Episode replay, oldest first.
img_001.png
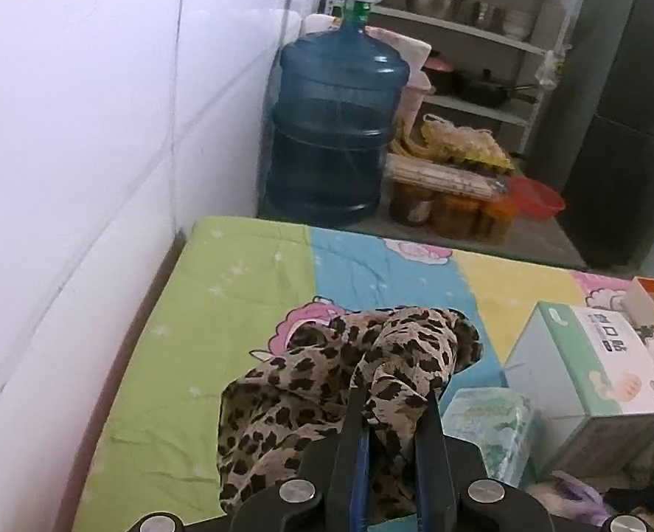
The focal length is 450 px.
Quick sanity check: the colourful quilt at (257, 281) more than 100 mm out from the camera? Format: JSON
{"answer": true}
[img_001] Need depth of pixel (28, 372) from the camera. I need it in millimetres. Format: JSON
{"answer_mm": 170}
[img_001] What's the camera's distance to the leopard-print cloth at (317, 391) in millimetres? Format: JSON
{"answer_mm": 131}
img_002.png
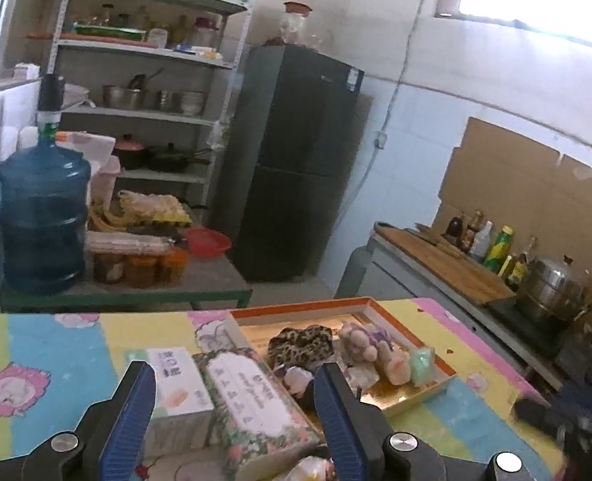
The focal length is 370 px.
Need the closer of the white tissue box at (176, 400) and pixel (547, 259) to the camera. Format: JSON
{"answer": "white tissue box at (176, 400)"}
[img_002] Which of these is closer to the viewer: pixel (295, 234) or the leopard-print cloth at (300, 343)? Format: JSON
{"answer": "leopard-print cloth at (300, 343)"}
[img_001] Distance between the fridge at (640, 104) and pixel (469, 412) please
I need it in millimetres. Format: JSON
{"answer_mm": 2005}
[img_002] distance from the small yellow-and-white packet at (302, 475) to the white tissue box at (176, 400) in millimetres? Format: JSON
{"answer_mm": 128}
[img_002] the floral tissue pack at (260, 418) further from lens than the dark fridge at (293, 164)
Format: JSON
{"answer": false}
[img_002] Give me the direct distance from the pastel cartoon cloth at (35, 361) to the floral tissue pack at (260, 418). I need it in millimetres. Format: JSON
{"answer_mm": 269}
